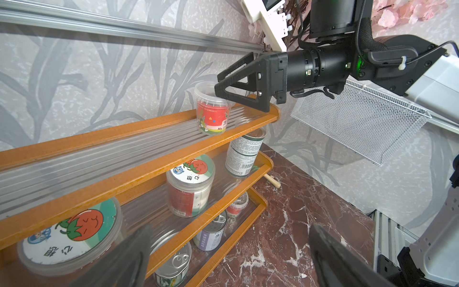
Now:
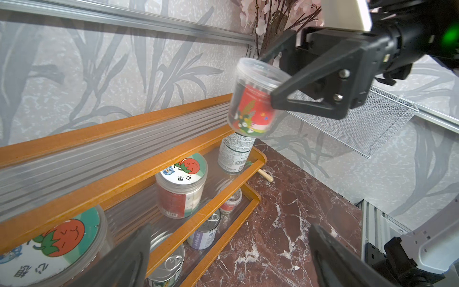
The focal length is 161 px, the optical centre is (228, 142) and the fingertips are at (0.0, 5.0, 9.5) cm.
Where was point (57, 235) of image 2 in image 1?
[80, 223]
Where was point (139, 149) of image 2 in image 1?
[151, 149]
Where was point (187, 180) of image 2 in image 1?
[196, 180]
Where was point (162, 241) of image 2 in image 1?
[170, 238]
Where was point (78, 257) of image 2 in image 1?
[97, 242]
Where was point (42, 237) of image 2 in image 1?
[67, 224]
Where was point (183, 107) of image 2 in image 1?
[193, 111]
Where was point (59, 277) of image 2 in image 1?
[81, 259]
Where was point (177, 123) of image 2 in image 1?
[187, 126]
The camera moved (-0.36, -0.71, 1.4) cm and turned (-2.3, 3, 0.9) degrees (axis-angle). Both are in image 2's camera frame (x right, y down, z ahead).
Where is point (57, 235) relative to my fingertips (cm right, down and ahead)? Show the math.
Match in image 1: (80, 223)
Lens distortion: small
Without the rotation = (80, 223) rotated by (2.3, -3, -0.9) degrees = (68, 221)
Parallax in y = 221 - 235 = -14 px
Pixels from centre = 221 - 142 = 79 px
Depth = (focal length × move down - pixels from centre × move ahead) / parallax = (161 × (-0.71) - 79 × 1.4) / (-14) = (-114.31 - 110.6) / (-14) = -224.91 / (-14) = 16.1 cm
Right of the camera ≈ -17.2 cm
Down from the camera ≈ 8.7 cm
Offset = (right, down, depth) - fingertips = (-17.2, 8.7, 16.1) - (0.0, 5.0, 9.5) = (-17.2, 3.7, 6.6) cm
Between the fingers? no
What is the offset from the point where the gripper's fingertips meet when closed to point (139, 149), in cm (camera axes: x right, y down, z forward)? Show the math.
Match in image 1: (151, 149)
Lens distortion: small
Without the rotation = (151, 149) rotated by (2.3, -3, -0.9) degrees = (141, 144)
Parallax in y = 144 - 149 = -5 px, too small to triangulate
Depth ≈ 20.5 cm
Right of the camera = (x - centre x) × depth / focal length = (139 - 228) × 20.5 / 161 = -11.3 cm
Down from the camera = (y - centre y) × depth / focal length = (149 - 142) × 20.5 / 161 = 0.9 cm
Offset = (right, down, depth) - fingertips = (-11.3, 0.9, 20.5) - (0.0, 5.0, 9.5) = (-11.3, -4.1, 11.0) cm
Between the fingers? no
